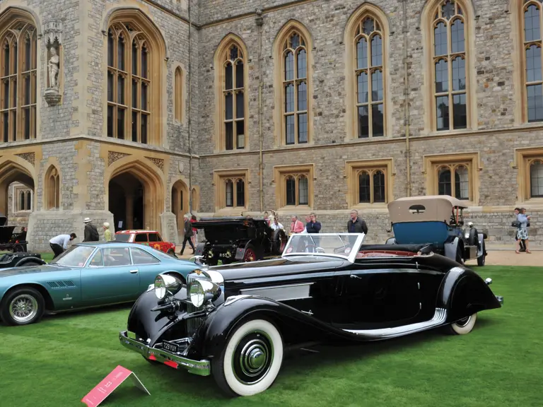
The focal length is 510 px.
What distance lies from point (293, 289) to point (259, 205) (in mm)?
18421

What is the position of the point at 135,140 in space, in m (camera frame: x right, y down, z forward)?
(-5.84, -2.71, 21.88)

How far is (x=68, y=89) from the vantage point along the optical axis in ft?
63.0

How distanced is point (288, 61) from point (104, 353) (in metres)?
19.4

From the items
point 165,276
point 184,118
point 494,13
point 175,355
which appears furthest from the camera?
point 184,118

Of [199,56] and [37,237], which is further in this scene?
[199,56]

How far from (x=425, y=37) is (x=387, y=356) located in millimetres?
17617

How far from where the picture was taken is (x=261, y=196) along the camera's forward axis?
22859mm

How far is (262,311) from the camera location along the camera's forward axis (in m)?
3.96

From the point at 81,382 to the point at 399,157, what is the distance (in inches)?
688

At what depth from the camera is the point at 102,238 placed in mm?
18766

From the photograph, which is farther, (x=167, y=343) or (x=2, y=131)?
(x=2, y=131)

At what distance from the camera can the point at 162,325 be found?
438cm

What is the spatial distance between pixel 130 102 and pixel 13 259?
42.7 ft

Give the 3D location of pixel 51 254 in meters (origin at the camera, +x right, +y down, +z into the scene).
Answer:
(-7.82, 1.79, 18.09)

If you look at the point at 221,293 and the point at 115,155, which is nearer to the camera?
the point at 221,293

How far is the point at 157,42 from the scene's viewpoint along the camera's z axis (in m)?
22.5

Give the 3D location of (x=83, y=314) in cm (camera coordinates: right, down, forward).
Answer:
(-278, 165, 755)

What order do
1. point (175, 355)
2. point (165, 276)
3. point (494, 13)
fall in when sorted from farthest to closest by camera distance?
1. point (494, 13)
2. point (165, 276)
3. point (175, 355)

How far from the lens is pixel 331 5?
21438mm

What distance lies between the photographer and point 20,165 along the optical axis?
20500 mm

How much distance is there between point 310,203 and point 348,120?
382 centimetres

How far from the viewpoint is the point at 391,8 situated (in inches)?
800
